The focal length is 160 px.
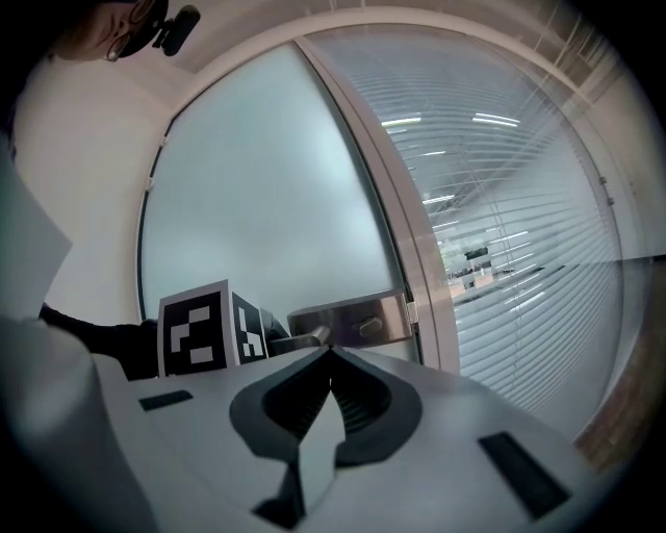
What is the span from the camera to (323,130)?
0.274 metres

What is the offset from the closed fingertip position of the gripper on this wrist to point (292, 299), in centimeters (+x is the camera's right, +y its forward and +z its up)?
(-6.1, 15.4, 0.0)

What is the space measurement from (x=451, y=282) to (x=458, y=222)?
0.102 metres

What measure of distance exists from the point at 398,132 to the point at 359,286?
1.009ft

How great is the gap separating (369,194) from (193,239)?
414 mm

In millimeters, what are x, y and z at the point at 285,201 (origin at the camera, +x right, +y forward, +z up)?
(-89, 277, 126)

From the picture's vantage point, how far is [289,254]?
0.267m

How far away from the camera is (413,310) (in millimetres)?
200

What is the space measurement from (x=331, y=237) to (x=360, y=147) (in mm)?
171

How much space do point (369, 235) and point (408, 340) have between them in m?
0.179

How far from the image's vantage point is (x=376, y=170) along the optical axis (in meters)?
0.223

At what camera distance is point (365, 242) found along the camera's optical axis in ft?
0.809

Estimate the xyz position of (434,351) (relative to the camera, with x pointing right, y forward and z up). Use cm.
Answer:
(14.7, 18.7, -12.0)

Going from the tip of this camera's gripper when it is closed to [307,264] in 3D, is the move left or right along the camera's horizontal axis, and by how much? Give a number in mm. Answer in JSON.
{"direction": "left", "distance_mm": 35}

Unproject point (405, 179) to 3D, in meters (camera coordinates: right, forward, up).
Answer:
(0.111, 0.209, 0.136)

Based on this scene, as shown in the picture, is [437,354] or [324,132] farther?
[324,132]

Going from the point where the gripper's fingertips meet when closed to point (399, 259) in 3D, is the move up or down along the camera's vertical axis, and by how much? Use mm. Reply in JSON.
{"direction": "up", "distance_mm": 65}

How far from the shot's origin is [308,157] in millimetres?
275

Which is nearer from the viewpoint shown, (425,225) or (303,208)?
(425,225)

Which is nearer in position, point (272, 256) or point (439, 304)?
point (439, 304)

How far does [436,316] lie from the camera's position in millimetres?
190

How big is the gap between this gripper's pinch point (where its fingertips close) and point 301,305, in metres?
0.158

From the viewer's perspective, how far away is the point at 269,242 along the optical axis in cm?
27.6

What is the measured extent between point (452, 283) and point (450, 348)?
97 mm

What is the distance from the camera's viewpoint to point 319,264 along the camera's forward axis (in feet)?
0.844
